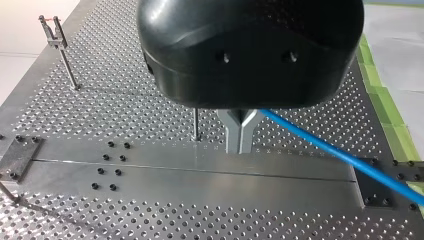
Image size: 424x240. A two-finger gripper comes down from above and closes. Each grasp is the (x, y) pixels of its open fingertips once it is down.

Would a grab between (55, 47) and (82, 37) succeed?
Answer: No

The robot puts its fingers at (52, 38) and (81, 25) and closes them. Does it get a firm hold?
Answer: No

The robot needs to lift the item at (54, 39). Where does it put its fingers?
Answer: [[40, 36], [68, 29]]

